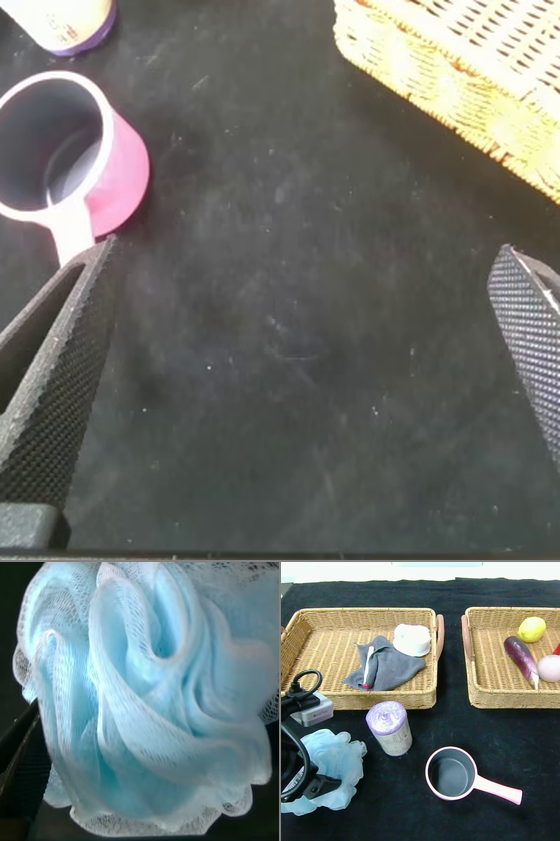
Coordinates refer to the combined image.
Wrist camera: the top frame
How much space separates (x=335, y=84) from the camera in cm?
30.0

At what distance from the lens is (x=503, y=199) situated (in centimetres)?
26.3

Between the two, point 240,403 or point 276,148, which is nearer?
point 240,403

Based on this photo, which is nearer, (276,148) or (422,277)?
(422,277)

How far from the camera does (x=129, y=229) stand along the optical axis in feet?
1.033

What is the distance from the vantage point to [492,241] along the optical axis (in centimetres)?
26.0

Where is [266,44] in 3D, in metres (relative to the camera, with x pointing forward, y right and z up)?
(0.317, -0.008, 0.148)

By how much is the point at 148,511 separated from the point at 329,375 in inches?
4.94

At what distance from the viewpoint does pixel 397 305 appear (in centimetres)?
26.5

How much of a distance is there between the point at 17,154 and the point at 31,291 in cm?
8.7

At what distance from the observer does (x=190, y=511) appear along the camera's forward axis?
270mm

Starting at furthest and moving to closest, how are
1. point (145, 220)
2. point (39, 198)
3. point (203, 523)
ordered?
point (39, 198) → point (145, 220) → point (203, 523)

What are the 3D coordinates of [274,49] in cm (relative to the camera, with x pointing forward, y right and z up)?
(31.5, -0.4, 14.4)

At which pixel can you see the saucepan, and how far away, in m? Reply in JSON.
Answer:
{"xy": [55, 147], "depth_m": 0.340}

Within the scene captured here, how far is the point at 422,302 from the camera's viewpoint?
26.3 cm

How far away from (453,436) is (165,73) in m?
0.279

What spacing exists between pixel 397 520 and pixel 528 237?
15.4cm

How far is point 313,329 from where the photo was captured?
273 mm
